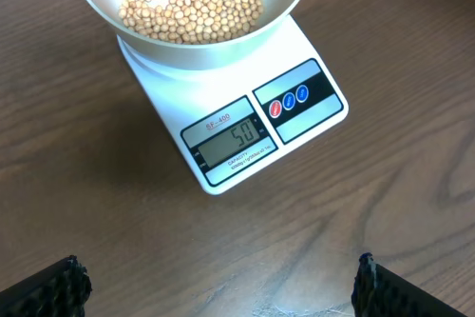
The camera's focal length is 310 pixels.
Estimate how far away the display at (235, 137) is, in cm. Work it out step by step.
Real size ≈ 5.2 cm
Opposite edges: (203, 157), (254, 127)
Size in the image = √((254 − 203)² + (157 − 127)²) = 59 px
Depth = focal length × real size ÷ size in the image = 310 × 5.2 ÷ 59 = 27.3 cm
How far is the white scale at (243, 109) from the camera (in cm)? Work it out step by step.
Real size ≈ 15.2 cm
Opposite edges: (163, 120), (304, 35)
Size in the image = √((304 − 163)² + (120 − 35)²) = 165 px
Depth = focal length × real size ÷ size in the image = 310 × 15.2 ÷ 165 = 28.6 cm
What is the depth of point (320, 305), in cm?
26.3
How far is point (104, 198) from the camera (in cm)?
27.0
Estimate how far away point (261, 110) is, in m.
0.273
